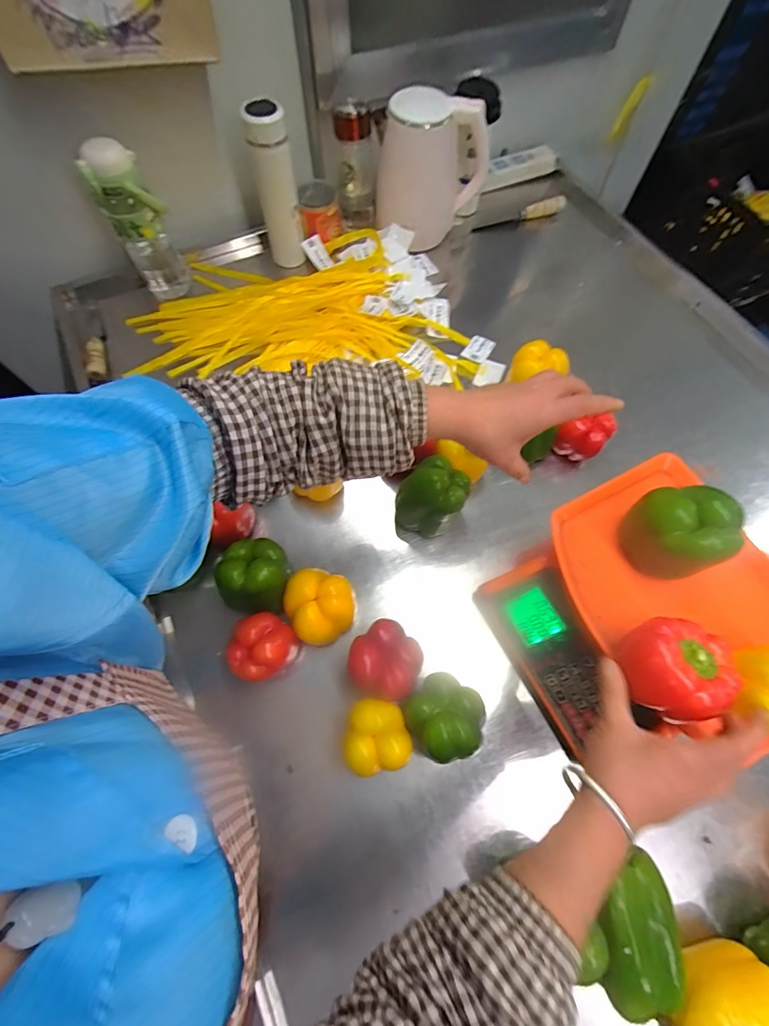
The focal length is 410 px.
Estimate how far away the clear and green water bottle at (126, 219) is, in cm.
66.7
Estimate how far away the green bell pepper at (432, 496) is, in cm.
55.0
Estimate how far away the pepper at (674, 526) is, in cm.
40.9
